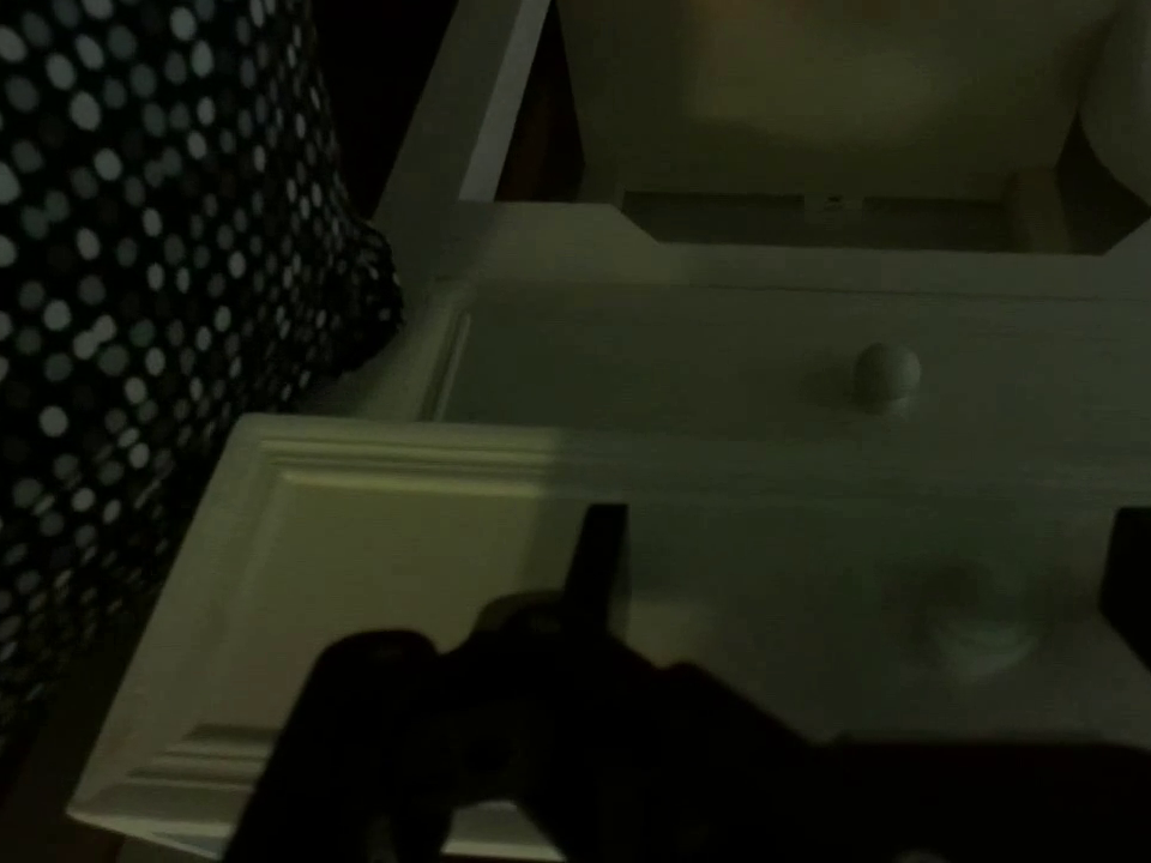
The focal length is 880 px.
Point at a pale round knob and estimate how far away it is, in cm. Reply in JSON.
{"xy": [889, 369], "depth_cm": 25.7}
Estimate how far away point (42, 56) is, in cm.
12.8
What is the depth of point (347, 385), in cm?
27.3
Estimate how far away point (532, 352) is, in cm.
28.3
